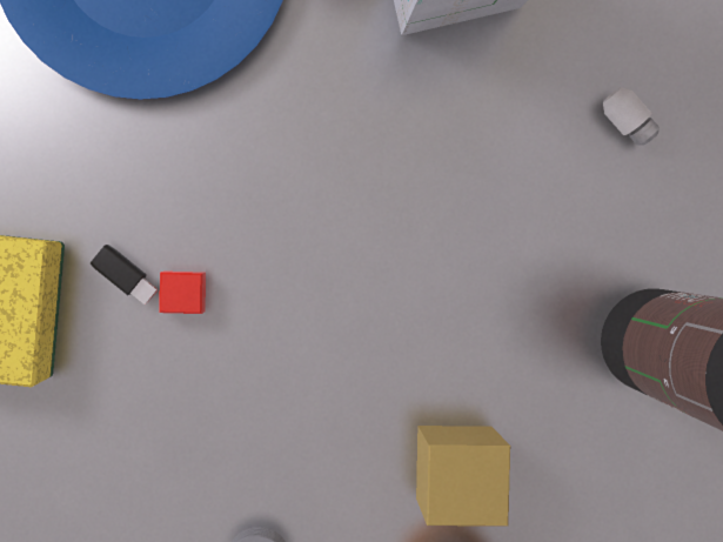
How far away from the viewer does the plug at (124,274) sit? Use mm. A rough figure will do. Leave out the unit.
537
Which is further off, the spot at pixel (153,39) or the spot at pixel (691,407)?
spot at pixel (153,39)
Need depth of the sponge at (1,308) from the camera. Use mm. A rough figure will do. Leave out the unit.
506
i need the depth for the spot at pixel (220,136)
Use mm. A rough figure will do. Leave out the unit.
550
How far is the sponge at (1,308) to the block at (462,475)? Use mm. A rough figure will do. Leave out the unit.
327
What is the depth value of the spot at pixel (44,370)? Use mm. A rough figure will do. Leave out the unit.
527
What's the camera's distance to the block at (462,475)? Use mm. A rough figure will do. Leave out the unit.
516
